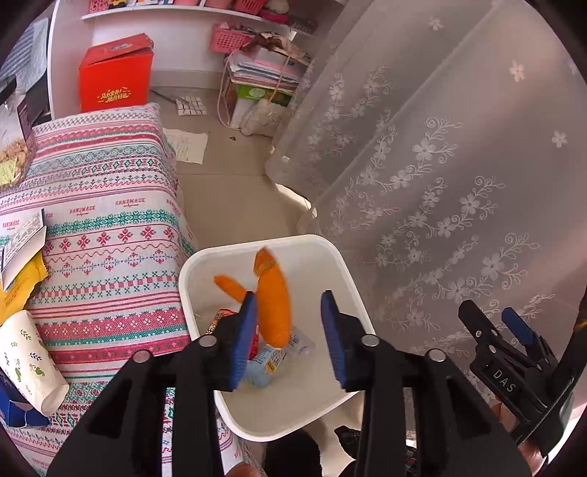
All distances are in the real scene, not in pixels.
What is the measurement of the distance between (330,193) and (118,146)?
1.438ft

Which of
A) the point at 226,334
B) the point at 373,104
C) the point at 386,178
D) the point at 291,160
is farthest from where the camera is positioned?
the point at 291,160

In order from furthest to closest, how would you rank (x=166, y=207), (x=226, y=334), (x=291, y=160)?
(x=291, y=160) → (x=166, y=207) → (x=226, y=334)

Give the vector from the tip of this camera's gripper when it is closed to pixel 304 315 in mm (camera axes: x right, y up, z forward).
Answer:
(28, -97, 269)

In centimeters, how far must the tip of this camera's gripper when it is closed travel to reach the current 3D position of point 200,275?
15.8

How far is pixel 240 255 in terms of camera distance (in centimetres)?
26.7

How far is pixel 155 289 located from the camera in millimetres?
196

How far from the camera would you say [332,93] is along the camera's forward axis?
44.2 centimetres

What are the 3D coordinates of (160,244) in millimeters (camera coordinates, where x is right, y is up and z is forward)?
(-143, -1, 223)

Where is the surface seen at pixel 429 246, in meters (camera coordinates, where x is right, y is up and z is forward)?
(0.284, -0.008, 0.397)

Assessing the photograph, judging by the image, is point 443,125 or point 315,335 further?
point 315,335

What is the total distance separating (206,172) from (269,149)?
28.4 centimetres

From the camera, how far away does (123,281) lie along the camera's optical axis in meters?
0.18

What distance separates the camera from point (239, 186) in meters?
0.66

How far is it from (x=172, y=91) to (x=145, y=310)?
1.05m

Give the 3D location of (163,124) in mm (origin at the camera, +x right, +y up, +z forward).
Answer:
(-464, 437, 658)

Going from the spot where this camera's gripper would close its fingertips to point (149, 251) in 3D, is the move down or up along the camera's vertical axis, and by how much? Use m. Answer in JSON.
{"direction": "up", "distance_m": 0.025}

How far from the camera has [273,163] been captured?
681mm

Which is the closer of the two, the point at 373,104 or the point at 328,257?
the point at 328,257

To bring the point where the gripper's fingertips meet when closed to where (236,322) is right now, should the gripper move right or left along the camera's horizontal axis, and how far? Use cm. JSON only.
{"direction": "left", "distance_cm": 2.2}

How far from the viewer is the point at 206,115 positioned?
0.77 m

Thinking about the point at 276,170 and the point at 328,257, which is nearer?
the point at 328,257

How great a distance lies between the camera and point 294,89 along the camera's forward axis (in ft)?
2.16

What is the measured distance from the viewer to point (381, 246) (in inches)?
19.27

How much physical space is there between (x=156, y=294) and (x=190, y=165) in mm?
545

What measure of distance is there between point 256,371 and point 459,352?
0.38 meters

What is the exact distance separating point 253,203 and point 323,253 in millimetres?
384
